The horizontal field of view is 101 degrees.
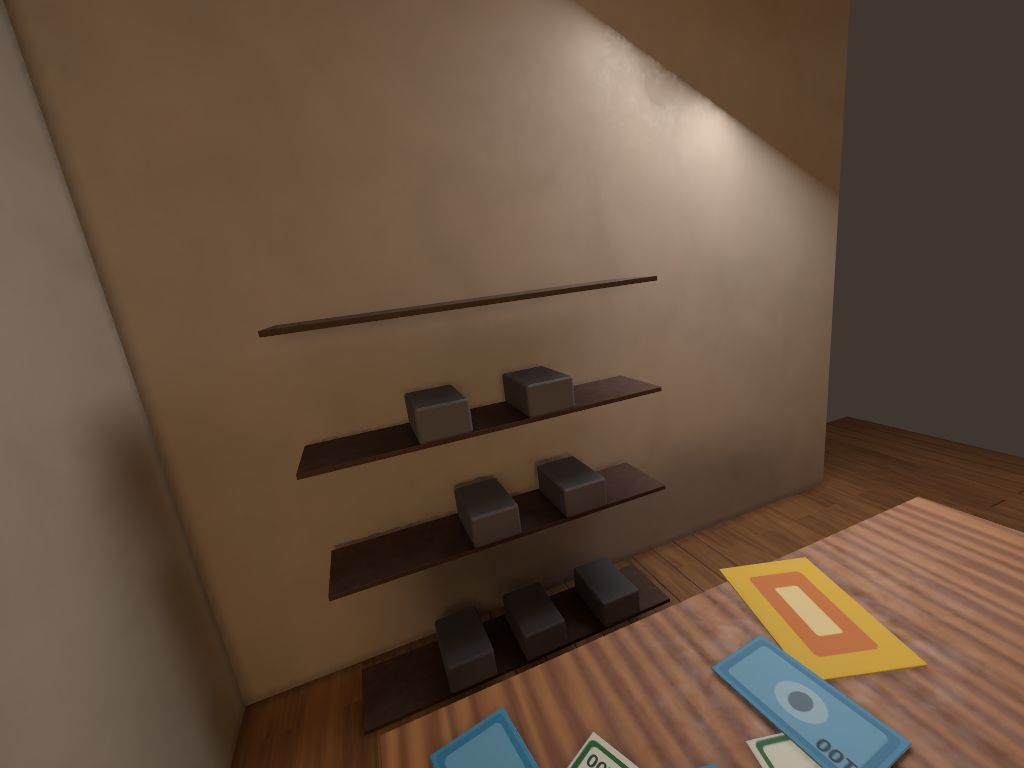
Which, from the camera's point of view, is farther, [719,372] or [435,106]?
[719,372]

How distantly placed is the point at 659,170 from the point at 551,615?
192.0 cm

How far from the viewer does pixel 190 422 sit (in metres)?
1.41

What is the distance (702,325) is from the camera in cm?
208.5

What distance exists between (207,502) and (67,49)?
4.444 ft

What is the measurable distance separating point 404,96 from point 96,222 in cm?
100.4

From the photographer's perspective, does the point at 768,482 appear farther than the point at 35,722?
Yes

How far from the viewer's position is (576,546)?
81.11 inches

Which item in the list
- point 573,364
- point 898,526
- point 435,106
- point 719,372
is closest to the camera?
point 898,526

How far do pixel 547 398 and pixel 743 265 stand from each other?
136.0cm

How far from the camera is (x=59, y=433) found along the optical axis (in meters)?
0.97

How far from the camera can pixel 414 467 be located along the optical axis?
5.586 feet

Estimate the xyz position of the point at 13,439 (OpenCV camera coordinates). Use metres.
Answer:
(-0.990, 0.110, 0.847)

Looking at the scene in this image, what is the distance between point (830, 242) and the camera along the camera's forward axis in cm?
228.9

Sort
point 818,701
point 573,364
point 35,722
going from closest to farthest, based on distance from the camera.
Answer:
point 818,701
point 35,722
point 573,364

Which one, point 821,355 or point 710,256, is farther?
point 821,355

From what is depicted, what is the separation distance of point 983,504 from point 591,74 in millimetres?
2933

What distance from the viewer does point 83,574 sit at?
0.96 m

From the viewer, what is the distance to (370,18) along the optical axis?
1.38 meters

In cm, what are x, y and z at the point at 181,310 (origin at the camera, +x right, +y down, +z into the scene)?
(-104.0, -23.1, 134.2)

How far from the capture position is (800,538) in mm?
2183

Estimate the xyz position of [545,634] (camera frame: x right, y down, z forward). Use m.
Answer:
(0.130, 0.974, 1.658)

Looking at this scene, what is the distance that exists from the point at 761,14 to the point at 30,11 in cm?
256.7
